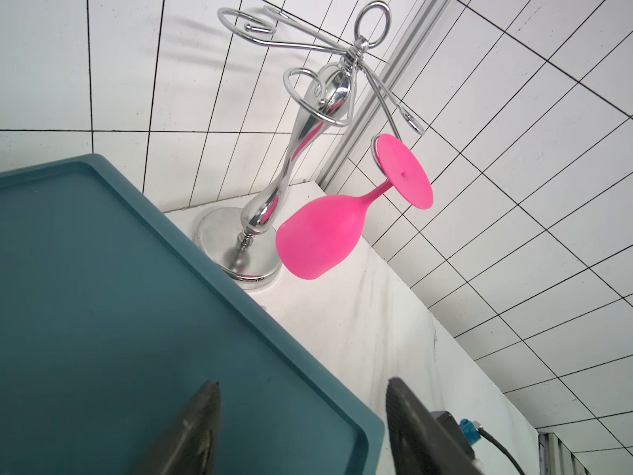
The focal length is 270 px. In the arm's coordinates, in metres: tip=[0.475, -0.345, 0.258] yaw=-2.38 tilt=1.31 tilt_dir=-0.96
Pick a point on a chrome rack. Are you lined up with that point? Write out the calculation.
Chrome rack: at (295, 143)
Where the gripper would land if lowered straight down: (268, 409)
Offset right in the picture ~ 0.013 m
Offset up in the picture ~ 0.242 m
Picture right, in the arm's axes = (cos(yaw), sin(yaw)) = (cos(-2.38), sin(-2.38)) = (-0.724, -0.690)
Picture up, in the arm's axes = (-sin(yaw), cos(yaw)) = (0.690, -0.724)
Move = offset right * picture right + offset up * picture up = 0.013 * (-0.724, -0.690) + 0.242 * (0.690, -0.724) = (0.158, -0.184) m
Goal = tip + move = (0.475, -0.345) + (0.158, -0.184) = (0.633, -0.529) m
Length of the move = sqrt(0.158**2 + (-0.184)**2) = 0.243 m
Lined up (within 0.02 m)? 0.243 >= 0.02, so no
